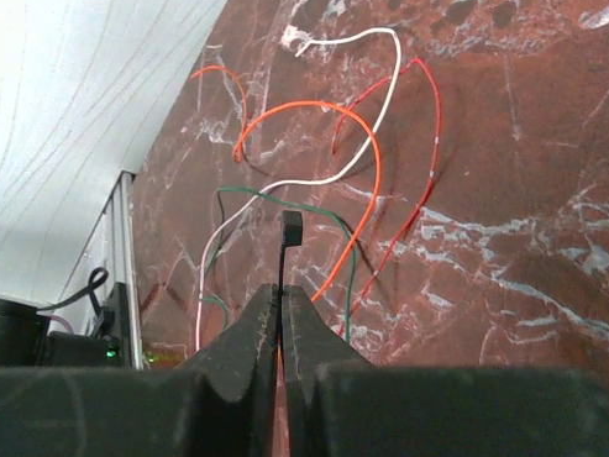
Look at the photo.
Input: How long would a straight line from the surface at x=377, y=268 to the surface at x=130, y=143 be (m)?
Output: 0.519
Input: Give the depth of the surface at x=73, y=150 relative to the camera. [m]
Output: 0.626
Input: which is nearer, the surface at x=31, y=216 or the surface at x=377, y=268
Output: surface at x=377, y=268
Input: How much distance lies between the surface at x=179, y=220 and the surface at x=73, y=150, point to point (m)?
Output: 0.280
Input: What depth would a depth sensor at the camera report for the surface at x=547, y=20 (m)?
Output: 0.190
